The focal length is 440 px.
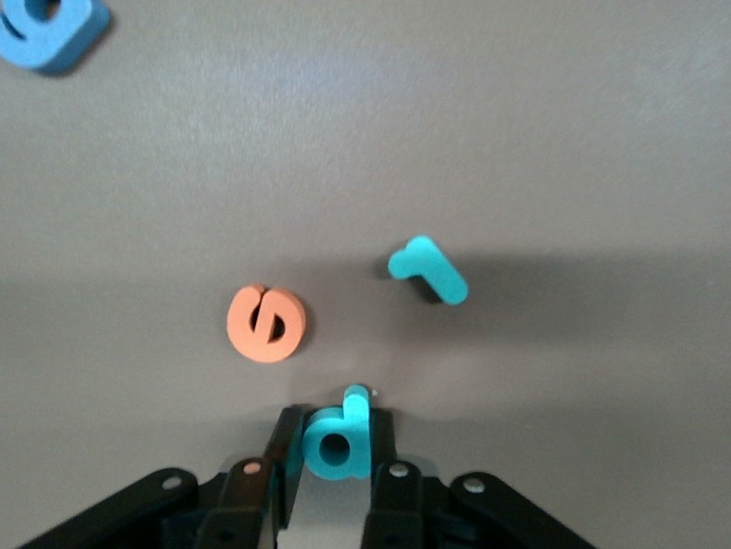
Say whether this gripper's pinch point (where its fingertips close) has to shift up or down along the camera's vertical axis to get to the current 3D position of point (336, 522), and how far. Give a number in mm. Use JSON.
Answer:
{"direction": "down", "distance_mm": 34}

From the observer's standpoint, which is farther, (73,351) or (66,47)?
(73,351)

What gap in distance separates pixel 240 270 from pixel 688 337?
0.155 metres

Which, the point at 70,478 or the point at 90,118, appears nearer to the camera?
the point at 90,118

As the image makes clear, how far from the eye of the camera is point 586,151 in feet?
0.463

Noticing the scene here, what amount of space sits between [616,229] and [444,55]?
7.9 cm

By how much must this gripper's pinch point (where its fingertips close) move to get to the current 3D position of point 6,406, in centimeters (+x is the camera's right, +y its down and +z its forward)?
(-12.5, -1.1, 0.1)

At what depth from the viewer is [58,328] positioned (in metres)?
0.158

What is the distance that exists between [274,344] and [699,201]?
0.481 feet

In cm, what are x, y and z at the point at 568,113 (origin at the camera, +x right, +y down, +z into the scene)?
(6.3, -5.2, 13.9)

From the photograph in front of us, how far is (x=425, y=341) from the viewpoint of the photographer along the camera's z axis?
154mm

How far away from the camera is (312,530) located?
0.168 m

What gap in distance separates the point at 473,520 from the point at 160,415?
0.388 feet

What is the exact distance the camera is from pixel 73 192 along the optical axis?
15.0cm

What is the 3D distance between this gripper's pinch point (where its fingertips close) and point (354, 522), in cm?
3.4

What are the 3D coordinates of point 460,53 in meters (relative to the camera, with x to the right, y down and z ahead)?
(0.029, -0.070, 0.138)

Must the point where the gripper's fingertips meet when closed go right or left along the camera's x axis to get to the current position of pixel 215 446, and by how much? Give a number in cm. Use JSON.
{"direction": "left", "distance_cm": 4.6}

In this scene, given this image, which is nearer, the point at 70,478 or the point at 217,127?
the point at 217,127

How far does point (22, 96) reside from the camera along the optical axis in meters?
0.145

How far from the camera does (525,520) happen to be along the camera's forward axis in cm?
9.7

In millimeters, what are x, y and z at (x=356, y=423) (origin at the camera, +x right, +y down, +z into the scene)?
(-4, 49, 148)

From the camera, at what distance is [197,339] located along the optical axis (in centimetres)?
15.7

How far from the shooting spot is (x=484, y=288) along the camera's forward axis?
0.492 ft

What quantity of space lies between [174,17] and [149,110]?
0.030 meters

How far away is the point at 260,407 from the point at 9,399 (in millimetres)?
95
